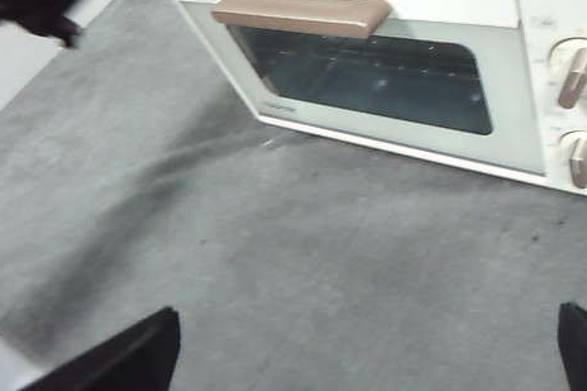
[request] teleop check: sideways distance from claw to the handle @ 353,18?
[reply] Left 0.9 centimeters
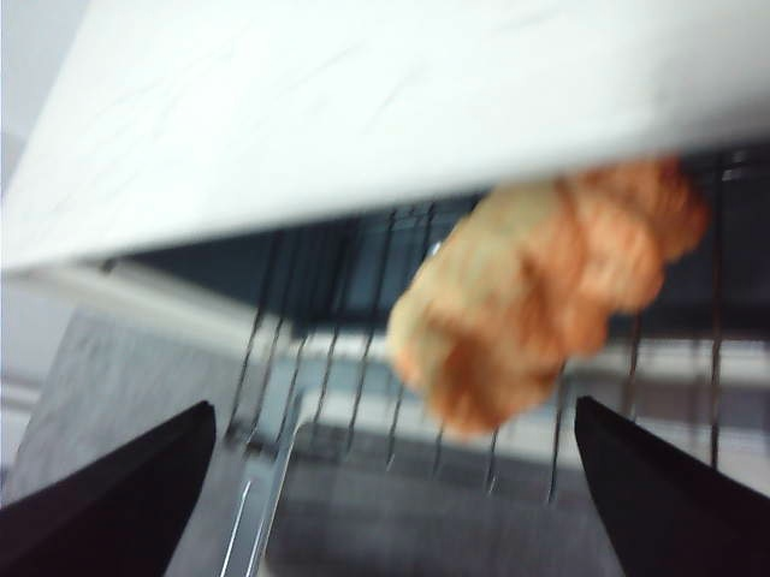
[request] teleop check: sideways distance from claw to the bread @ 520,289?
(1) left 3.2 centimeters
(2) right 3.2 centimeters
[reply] (2)
